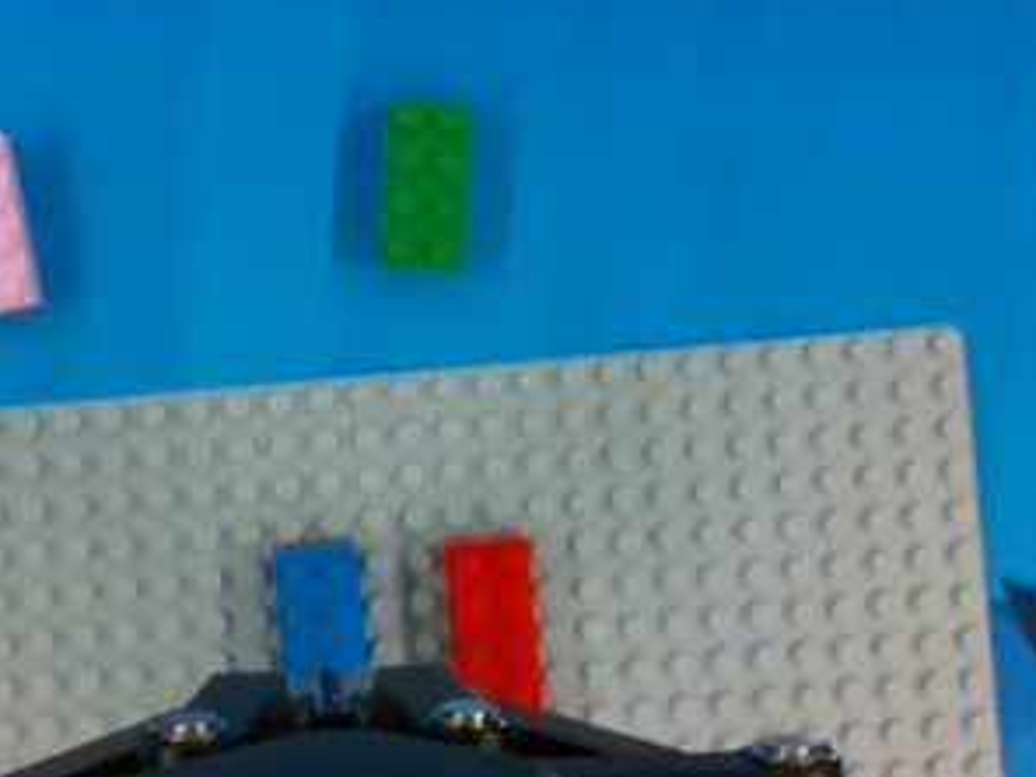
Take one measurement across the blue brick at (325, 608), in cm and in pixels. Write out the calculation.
True size: about 1.6 cm
Endpoints: (276, 613), (363, 605)
Size in pixels = sqrt((363 - 276)^2 + (613 - 605)^2) = 87 px
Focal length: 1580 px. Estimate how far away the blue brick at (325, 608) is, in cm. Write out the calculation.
Distance = focal length * true size / size in pixels = 1580 * 1.6 / 87 = 29.1 cm
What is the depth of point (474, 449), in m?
0.293
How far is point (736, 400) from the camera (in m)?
0.294
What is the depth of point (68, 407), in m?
0.290
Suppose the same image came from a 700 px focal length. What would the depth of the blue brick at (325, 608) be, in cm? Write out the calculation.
Distance = focal length * true size / size in pixels = 700 * 1.6 / 87 = 12.9 cm
